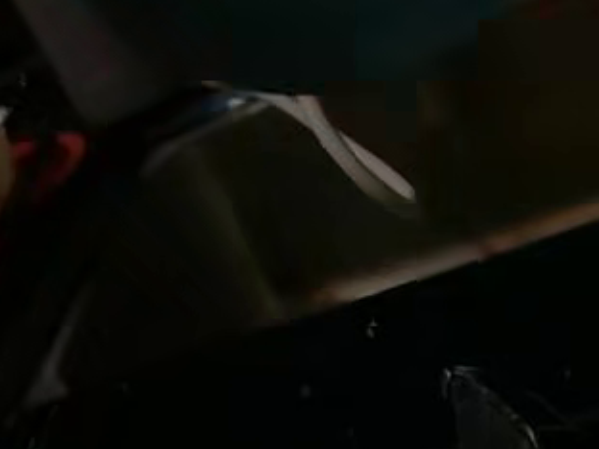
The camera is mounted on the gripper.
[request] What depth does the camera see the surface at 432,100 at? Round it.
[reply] 22 in
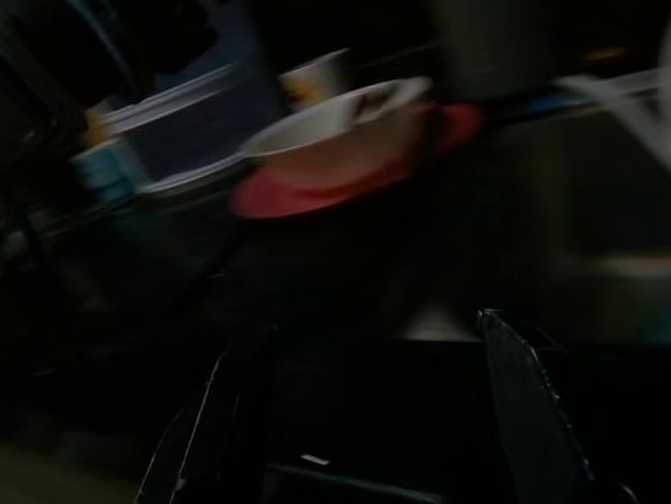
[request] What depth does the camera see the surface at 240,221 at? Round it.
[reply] 17 in
